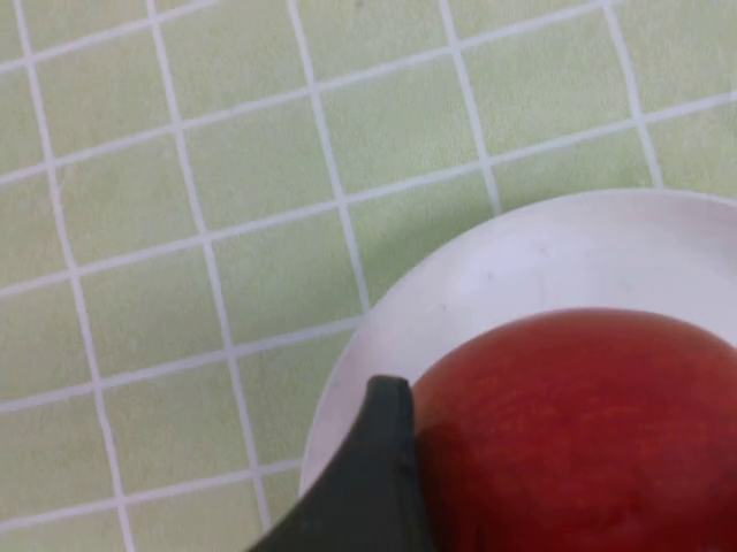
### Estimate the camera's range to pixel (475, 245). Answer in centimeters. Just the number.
21.0

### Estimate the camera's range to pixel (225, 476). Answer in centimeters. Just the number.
23.2

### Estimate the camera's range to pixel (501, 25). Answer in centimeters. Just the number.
23.0

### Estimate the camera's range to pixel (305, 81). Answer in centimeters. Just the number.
23.9

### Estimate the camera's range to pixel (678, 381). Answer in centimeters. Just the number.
8.9

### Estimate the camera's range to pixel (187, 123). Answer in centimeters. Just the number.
24.5

